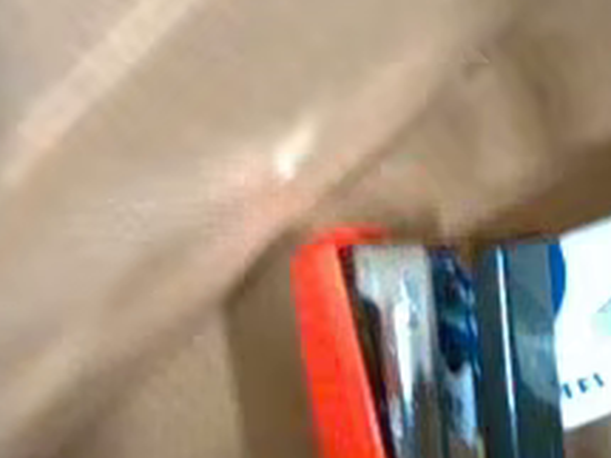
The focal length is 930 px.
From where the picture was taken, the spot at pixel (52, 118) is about 8.1 centimeters away.
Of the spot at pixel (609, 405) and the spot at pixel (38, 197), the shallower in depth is the spot at pixel (38, 197).
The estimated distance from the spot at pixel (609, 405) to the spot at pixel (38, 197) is 10.1 centimeters.
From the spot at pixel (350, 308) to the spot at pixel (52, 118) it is 8.7 centimeters.
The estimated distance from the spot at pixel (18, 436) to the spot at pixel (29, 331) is 4.9 centimeters.
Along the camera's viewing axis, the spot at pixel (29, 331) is 11.6 centimeters out.
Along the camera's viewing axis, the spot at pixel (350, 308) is 16.0 centimeters out.
